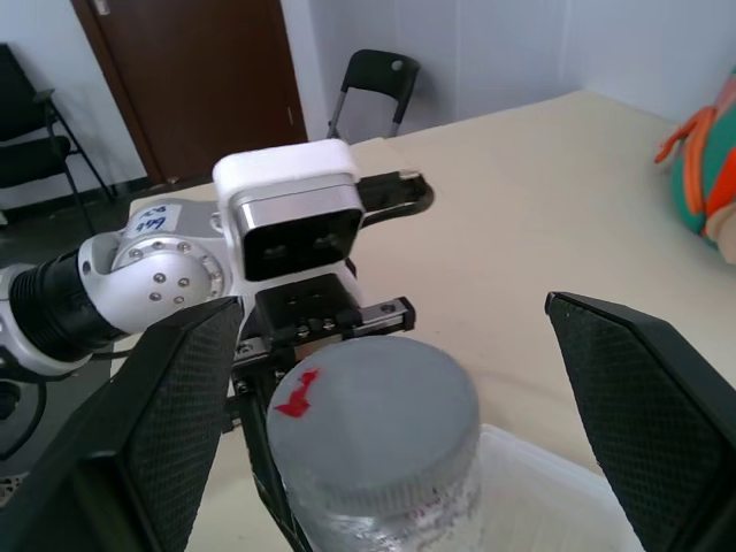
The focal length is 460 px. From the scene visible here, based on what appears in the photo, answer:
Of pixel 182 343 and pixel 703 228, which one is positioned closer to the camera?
pixel 182 343

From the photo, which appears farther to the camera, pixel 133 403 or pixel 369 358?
pixel 369 358

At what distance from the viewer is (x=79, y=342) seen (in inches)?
9.79

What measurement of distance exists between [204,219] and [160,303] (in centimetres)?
5.2

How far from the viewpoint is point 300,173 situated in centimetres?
15.7

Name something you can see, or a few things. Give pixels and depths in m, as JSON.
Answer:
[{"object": "lid", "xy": [374, 427], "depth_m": 0.101}]

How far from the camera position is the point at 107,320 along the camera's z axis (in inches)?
9.49

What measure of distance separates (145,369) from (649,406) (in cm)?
7.5

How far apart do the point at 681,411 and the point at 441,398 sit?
5.2 centimetres

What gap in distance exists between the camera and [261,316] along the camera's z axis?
0.588 ft

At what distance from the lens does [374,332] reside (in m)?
0.186

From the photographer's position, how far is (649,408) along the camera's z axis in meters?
0.068

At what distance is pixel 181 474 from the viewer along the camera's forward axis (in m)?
0.068

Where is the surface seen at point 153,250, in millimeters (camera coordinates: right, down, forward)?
(-109, -13, 235)

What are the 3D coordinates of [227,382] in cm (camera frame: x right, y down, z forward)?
(-2.7, 2.2, 9.1)

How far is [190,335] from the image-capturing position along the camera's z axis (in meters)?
0.076
